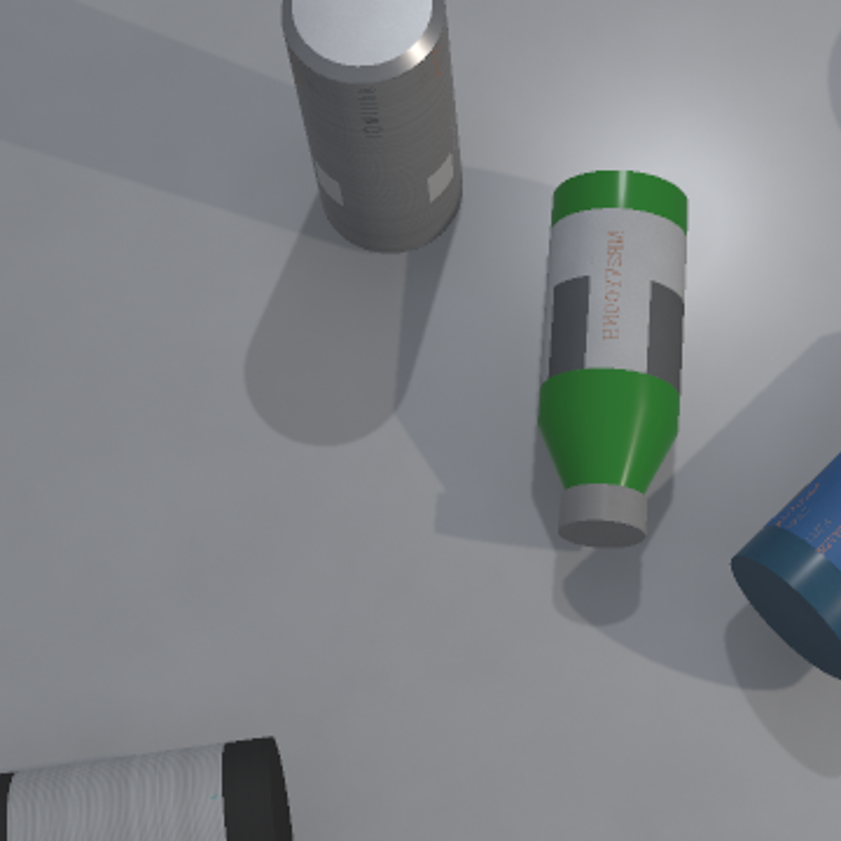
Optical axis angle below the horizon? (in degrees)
68

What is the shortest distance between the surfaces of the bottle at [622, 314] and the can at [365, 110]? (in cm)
3.5

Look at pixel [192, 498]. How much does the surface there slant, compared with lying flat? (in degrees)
0

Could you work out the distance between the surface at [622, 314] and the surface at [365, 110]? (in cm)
11.4

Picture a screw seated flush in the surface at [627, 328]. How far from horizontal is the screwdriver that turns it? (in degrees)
78

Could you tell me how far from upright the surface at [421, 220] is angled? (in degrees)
0

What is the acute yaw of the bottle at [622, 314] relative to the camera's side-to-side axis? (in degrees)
85

